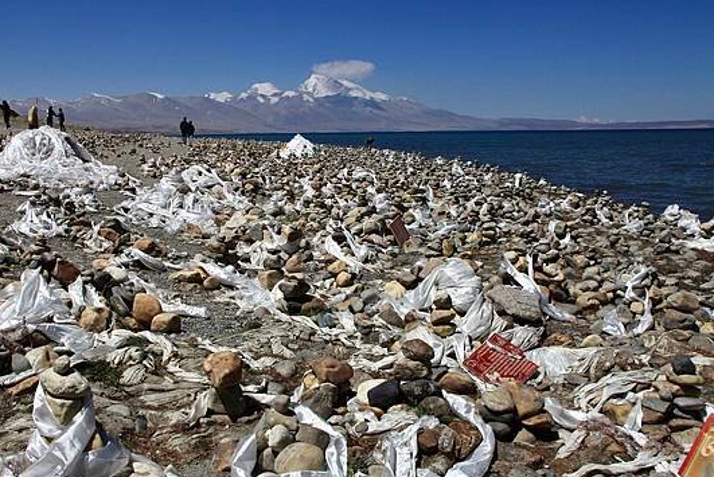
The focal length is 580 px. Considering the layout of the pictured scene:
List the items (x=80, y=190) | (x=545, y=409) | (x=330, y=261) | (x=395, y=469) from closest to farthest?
(x=395, y=469)
(x=545, y=409)
(x=330, y=261)
(x=80, y=190)

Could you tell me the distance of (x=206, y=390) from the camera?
452 cm

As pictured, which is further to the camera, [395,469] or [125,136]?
[125,136]

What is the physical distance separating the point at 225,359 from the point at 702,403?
11.7 feet

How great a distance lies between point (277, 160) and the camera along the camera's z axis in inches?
1105

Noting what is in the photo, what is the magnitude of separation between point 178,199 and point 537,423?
32.0 feet

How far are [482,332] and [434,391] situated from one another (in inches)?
66.3

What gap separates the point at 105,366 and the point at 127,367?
0.62 feet

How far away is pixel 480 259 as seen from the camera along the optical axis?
9.82 m

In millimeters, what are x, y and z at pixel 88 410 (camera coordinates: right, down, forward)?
(-1572, 1005, 3393)

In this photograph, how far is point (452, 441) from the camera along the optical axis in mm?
3825

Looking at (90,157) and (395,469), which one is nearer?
(395,469)

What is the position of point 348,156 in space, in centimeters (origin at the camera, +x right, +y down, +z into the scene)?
(-47, -482, 3382)

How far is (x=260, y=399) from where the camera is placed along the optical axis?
431 cm

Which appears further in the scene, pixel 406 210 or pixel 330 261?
pixel 406 210

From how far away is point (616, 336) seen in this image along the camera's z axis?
6.44 metres

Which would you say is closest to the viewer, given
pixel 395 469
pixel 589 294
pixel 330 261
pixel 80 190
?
pixel 395 469

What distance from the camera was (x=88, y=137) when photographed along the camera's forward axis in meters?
38.3

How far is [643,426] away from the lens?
4.30 metres

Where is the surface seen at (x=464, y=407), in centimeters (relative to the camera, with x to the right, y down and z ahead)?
(79, 125, 429)

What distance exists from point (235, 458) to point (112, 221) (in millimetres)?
7344

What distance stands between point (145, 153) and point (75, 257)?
70.1ft

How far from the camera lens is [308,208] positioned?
13.4m
